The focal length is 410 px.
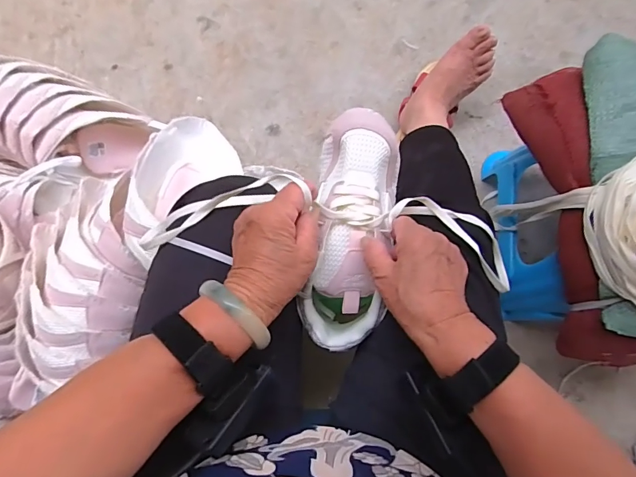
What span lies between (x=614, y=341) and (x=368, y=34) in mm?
666

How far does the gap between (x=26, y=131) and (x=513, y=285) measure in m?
0.76

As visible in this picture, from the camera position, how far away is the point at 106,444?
24.6 centimetres

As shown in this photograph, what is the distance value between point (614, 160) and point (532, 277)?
0.692ft

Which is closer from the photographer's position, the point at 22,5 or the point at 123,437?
the point at 123,437

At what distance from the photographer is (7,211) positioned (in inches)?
24.26

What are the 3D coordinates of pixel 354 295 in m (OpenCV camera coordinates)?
(0.037, 0.055, 0.399)

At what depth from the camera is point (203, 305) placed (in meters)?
0.30

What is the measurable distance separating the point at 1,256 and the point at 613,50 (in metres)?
0.76

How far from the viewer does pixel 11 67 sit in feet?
2.15

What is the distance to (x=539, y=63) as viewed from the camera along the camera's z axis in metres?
0.79

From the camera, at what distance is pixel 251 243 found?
0.32 m

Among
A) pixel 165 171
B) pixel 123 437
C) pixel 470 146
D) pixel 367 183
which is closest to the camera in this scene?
pixel 123 437

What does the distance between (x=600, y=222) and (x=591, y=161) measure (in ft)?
0.24

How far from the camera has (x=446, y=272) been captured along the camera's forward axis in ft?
1.06

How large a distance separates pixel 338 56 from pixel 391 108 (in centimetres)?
14.9

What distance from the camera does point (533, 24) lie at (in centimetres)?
78.2

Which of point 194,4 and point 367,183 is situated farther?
point 194,4

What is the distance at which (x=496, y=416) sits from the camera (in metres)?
0.27

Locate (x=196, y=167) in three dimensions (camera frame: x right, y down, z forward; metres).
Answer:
(-0.169, -0.101, 0.604)

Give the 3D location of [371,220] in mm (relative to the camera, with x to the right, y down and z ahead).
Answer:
(51, -17, 380)

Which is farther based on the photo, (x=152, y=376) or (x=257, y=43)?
(x=257, y=43)

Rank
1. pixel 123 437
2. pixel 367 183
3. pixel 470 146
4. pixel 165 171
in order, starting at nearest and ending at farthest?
1. pixel 123 437
2. pixel 367 183
3. pixel 165 171
4. pixel 470 146
